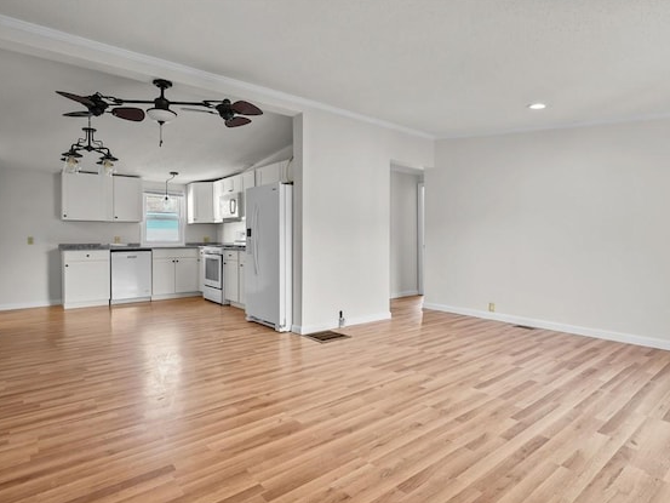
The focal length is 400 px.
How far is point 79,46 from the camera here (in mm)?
2933

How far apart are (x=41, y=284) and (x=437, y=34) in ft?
23.6

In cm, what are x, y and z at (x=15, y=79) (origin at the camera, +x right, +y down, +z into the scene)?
(-295, -159, 363)

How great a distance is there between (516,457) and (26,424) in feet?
9.22

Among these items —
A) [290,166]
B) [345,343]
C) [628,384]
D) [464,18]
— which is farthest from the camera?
[290,166]

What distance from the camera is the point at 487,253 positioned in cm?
577

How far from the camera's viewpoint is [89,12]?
2585 millimetres

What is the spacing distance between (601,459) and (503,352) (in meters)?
1.96

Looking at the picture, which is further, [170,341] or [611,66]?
[170,341]

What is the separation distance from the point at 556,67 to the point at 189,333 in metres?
4.55

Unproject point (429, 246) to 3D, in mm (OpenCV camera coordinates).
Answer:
(1481, -76, 6420)

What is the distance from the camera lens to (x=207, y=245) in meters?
8.02

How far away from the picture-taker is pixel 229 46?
123 inches

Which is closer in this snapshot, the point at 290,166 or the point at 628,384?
the point at 628,384

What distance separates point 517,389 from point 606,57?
2669mm

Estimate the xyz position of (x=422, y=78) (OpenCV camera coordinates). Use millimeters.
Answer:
(804, -1606, 3777)

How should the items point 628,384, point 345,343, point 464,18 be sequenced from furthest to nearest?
point 345,343, point 628,384, point 464,18

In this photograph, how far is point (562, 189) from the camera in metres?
5.03

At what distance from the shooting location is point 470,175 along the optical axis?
5928 millimetres

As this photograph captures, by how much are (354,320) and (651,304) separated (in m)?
3.23

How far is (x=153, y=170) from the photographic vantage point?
7.00 m

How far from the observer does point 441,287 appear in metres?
6.29

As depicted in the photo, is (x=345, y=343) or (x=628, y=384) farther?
(x=345, y=343)
